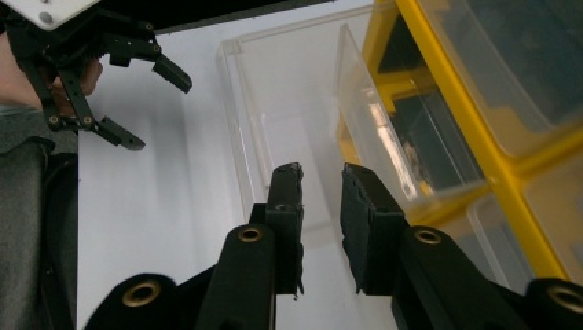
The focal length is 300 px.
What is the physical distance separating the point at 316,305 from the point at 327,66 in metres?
0.23

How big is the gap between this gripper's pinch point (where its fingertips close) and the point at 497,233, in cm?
8.9

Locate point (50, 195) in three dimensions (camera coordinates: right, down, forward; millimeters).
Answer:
(-308, 40, 379)

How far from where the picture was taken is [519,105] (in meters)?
0.12

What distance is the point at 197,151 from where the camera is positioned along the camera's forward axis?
0.37m

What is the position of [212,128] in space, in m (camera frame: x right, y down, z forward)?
(-0.100, -0.046, 0.382)

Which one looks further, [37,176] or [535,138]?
[37,176]

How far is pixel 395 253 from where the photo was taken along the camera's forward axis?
0.07 metres

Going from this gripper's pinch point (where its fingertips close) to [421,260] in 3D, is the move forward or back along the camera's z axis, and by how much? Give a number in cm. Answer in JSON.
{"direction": "back", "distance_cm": 5.1}

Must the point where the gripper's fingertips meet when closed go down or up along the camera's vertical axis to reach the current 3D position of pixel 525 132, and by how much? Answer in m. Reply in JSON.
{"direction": "up", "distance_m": 0.020}

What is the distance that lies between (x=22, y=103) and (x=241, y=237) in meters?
0.30

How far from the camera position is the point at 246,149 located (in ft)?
0.49

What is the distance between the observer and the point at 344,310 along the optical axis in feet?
0.97

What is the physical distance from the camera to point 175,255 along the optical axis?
32.0 centimetres

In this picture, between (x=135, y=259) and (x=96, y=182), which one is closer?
(x=135, y=259)

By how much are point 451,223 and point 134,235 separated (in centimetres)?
31.1

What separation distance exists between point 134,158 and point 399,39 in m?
0.32

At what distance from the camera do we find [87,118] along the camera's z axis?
249mm

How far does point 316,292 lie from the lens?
0.30 metres

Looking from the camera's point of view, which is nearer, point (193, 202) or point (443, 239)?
point (443, 239)

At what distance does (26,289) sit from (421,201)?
1.218 ft

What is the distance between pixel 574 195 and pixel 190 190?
327 millimetres

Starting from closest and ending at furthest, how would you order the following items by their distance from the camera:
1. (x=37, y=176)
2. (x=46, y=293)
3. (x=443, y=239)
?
(x=443, y=239)
(x=46, y=293)
(x=37, y=176)

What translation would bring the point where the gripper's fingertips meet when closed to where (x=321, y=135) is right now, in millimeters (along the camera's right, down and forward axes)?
(29, -43, 263)

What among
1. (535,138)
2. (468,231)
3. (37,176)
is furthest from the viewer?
(37,176)

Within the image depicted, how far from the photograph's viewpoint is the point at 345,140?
1.081ft

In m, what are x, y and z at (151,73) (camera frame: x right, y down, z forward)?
(-0.194, -0.127, 0.415)
